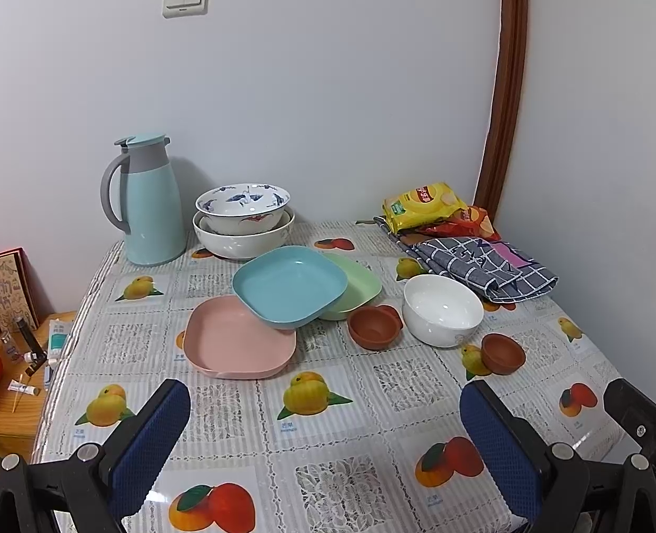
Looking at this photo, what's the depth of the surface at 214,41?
Around 50.2cm.
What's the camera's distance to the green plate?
Depth: 54.5cm.
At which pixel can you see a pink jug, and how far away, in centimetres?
The camera can't see the pink jug from here.
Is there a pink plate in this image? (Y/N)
Y
